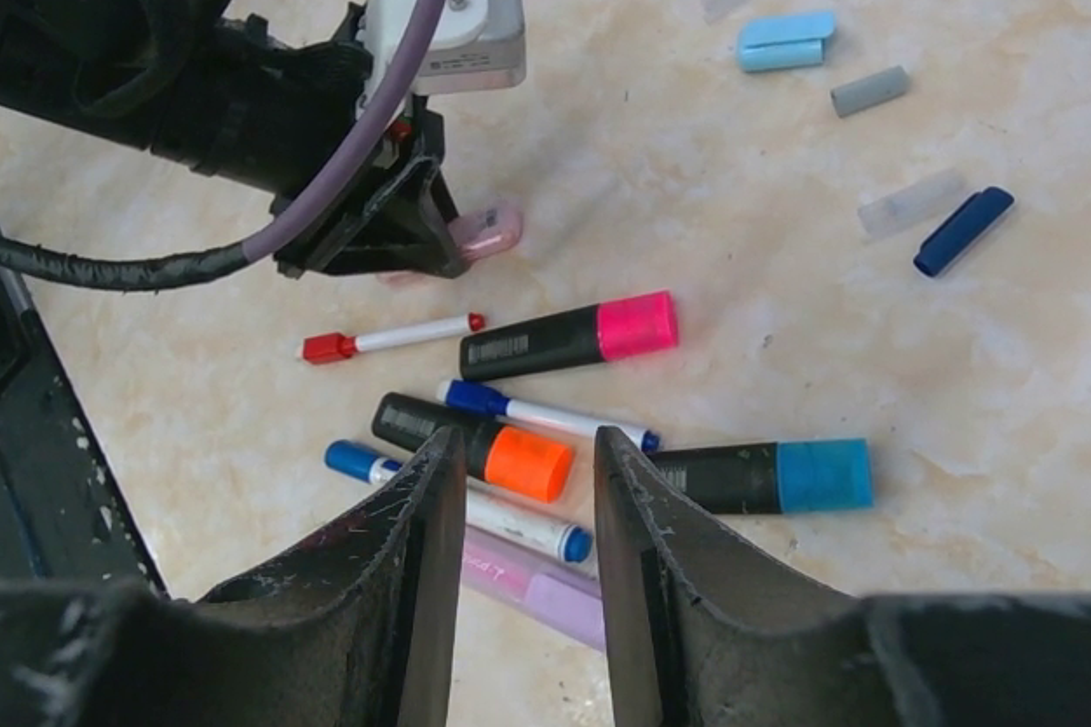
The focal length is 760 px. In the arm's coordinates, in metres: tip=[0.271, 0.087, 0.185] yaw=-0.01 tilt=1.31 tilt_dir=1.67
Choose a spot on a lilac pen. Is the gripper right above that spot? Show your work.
Lilac pen: pixel (527, 581)
Where the gripper would land: (705, 561)
Error right in the image ≈ -0.071 m
Error up in the image ≈ -0.006 m
Image right, in the arm's axes = (cos(yaw), sin(yaw)) = (cos(-0.01), sin(-0.01)) = (1.000, -0.010)
Image up, in the arm's axes = (-sin(yaw), cos(yaw)) = (0.010, 1.000)
Move = error right × image right + error up × image up = -0.071 × (1.000, -0.010) + (-0.006) × (0.010, 1.000) = (-0.071, -0.005) m
Goal = tip + move = (0.271, 0.087) + (-0.071, -0.005) = (0.200, 0.082) m
Length of the move = √((-0.071)² + (-0.005)²) = 0.071 m
Lined up (within 0.02 m)? 0.071 ≥ 0.02, so no
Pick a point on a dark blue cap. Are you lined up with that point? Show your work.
Dark blue cap: pixel (989, 204)
Where the gripper would land: (705, 561)
Error right in the image ≈ 0.125 m
Error up in the image ≈ 0.126 m
Image right, in the arm's axes = (cos(yaw), sin(yaw)) = (cos(-0.01), sin(-0.01)) = (1.000, -0.010)
Image up, in the arm's axes = (-sin(yaw), cos(yaw)) = (0.010, 1.000)
Move = error right × image right + error up × image up = 0.125 × (1.000, -0.010) + 0.126 × (0.010, 1.000) = (0.126, 0.125) m
Goal = tip + move = (0.271, 0.087) + (0.126, 0.125) = (0.397, 0.212) m
Length of the move = √(0.126² + 0.125²) = 0.177 m
Lined up (within 0.02 m)? 0.177 ≥ 0.02, so no
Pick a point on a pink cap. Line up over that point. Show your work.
Pink cap: pixel (635, 319)
Where the gripper would land: (705, 561)
Error right in the image ≈ -0.019 m
Error up in the image ≈ 0.100 m
Image right, in the arm's axes = (cos(yaw), sin(yaw)) = (cos(-0.01), sin(-0.01)) = (1.000, -0.010)
Image up, in the arm's axes = (-sin(yaw), cos(yaw)) = (0.010, 1.000)
Move = error right × image right + error up × image up = -0.019 × (1.000, -0.010) + 0.100 × (0.010, 1.000) = (-0.018, 0.100) m
Goal = tip + move = (0.271, 0.087) + (-0.018, 0.100) = (0.253, 0.187) m
Length of the move = √((-0.018)² + 0.100²) = 0.102 m
Lined up before moving (within 0.02 m)? 0.102 ≥ 0.02, so no
